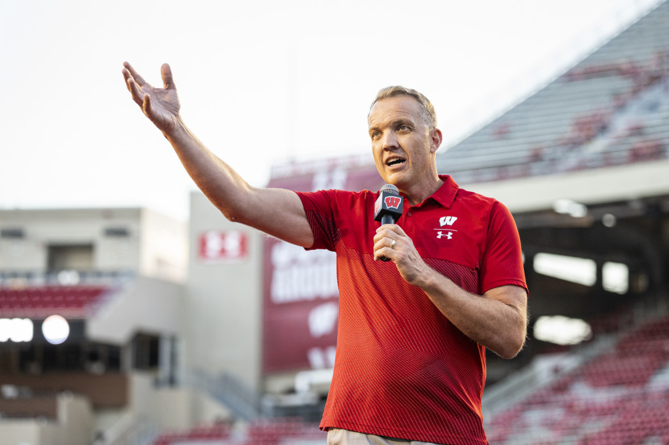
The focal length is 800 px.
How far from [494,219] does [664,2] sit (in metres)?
20.2

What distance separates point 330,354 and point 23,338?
679 centimetres

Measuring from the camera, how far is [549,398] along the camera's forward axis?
15688mm

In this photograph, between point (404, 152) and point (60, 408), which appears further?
point (60, 408)

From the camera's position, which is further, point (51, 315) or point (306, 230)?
point (51, 315)

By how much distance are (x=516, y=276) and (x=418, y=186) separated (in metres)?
0.41

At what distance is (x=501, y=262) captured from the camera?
223 cm

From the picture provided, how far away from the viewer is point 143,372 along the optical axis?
2033 cm

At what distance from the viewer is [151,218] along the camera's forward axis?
23844mm

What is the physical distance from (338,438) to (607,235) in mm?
17583

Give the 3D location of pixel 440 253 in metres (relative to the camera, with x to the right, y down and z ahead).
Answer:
(0.30, 0.09, 2.22)

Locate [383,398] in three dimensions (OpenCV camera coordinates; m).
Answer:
(0.13, 0.46, 2.10)

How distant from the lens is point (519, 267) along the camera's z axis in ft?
7.43

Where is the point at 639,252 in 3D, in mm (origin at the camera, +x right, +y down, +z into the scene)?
(7770, 773, 20266)

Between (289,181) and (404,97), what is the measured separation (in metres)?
17.3

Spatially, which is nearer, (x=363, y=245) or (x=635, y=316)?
(x=363, y=245)

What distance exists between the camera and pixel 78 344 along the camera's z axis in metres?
19.7

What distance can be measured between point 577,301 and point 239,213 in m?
20.7

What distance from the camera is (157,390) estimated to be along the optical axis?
19875 millimetres

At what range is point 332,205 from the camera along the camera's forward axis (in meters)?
2.41

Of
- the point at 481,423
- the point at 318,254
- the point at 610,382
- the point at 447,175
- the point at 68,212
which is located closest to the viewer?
the point at 481,423

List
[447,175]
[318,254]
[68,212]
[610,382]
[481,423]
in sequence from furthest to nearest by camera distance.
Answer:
[68,212] > [318,254] > [610,382] > [447,175] > [481,423]

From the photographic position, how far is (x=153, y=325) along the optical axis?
65.3 ft
